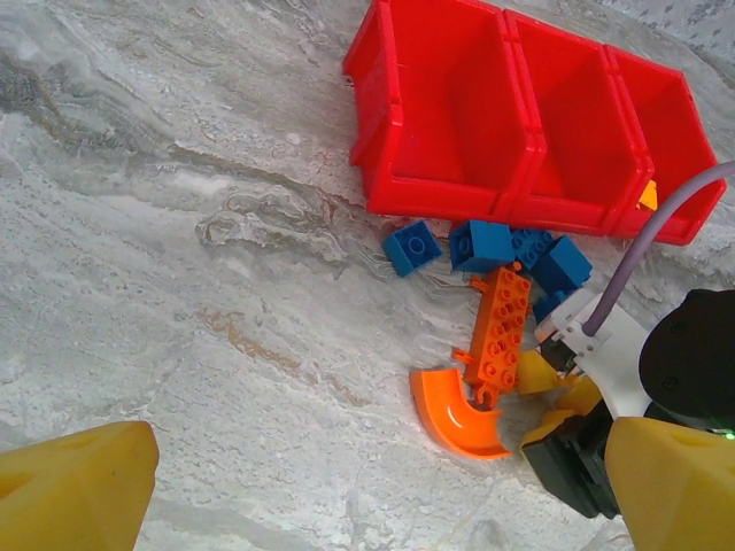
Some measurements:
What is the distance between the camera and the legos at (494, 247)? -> Looks like 35.3 centimeters.
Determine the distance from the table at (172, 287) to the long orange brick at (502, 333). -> About 23.4 centimeters.
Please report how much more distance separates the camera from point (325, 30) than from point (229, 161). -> The gap is 7.8 centimeters.
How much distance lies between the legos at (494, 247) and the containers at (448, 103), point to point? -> About 15.5 centimeters apart.
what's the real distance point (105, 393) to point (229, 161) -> About 17.0 centimeters apart.
